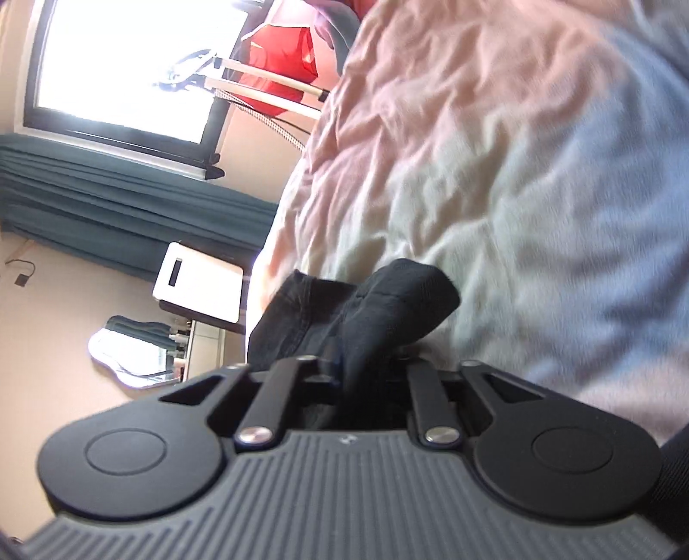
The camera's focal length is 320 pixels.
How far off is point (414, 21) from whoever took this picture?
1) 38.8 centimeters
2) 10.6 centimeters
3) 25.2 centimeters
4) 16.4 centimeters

3) 25.2 centimeters

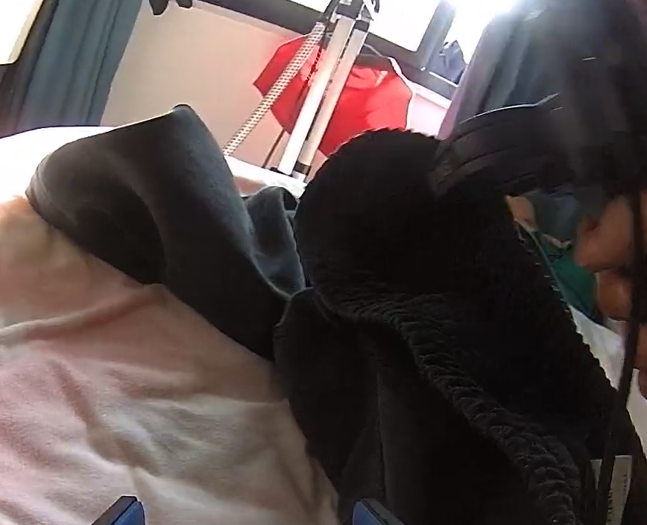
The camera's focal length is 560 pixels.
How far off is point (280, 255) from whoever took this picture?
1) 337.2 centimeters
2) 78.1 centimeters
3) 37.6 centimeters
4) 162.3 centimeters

3) 37.6 centimeters

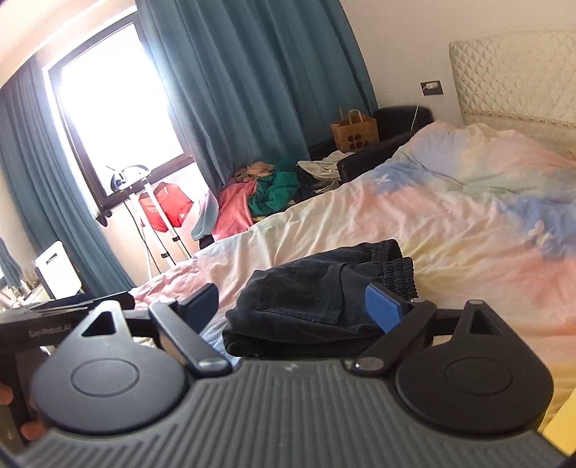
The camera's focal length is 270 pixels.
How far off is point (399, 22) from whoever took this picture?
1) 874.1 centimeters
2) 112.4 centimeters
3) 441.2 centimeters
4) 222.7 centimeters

2) 112.4 centimeters

